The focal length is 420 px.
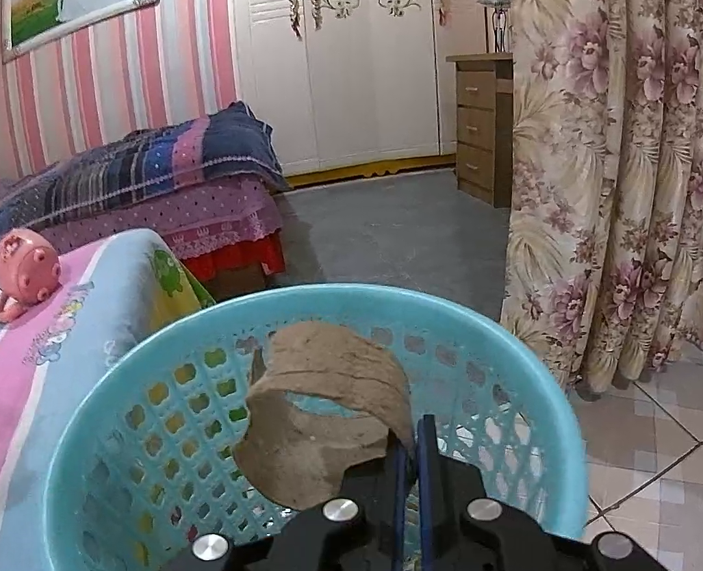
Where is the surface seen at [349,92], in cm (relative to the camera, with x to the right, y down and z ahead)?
(-4.0, -116.5, 236.1)

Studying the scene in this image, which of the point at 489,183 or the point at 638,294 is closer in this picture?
the point at 638,294

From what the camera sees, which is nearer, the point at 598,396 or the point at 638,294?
the point at 638,294

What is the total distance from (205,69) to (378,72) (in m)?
1.255

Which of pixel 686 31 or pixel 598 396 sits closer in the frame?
pixel 686 31

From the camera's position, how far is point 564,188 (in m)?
0.532

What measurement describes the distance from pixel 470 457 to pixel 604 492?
55.7cm

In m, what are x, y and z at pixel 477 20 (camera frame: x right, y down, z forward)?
(0.758, -1.769, 2.301)

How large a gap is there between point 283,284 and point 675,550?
51.95 inches

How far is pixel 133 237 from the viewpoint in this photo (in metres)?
0.491

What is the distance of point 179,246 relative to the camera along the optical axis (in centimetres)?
111.3

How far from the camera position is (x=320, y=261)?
1.562 metres

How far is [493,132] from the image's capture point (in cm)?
175.8

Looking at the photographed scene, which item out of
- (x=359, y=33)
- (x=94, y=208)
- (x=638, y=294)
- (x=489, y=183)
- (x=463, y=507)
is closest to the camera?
(x=463, y=507)

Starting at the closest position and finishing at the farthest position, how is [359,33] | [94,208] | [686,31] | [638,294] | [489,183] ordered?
[686,31] → [638,294] → [94,208] → [489,183] → [359,33]

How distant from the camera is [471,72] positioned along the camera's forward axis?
70.70 inches

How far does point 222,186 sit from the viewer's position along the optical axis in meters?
1.079

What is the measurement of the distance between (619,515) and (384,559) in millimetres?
725

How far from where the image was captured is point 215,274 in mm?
1211

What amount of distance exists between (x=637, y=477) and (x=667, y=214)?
48.2cm

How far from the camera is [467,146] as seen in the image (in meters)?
2.018

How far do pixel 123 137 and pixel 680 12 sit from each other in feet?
10.412

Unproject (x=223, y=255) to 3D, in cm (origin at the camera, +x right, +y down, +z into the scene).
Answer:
(-37.2, -9.1, 118.4)
